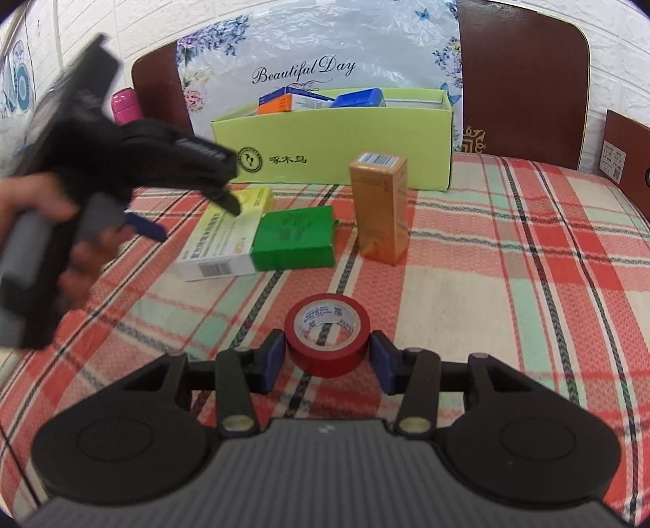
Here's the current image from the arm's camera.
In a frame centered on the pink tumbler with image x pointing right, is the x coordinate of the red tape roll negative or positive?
positive
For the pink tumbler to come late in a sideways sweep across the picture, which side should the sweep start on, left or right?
right
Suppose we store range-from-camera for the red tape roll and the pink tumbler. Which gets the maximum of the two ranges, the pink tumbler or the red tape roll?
the pink tumbler
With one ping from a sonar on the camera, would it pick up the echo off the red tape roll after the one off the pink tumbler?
no
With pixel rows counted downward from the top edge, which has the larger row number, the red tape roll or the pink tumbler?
the red tape roll
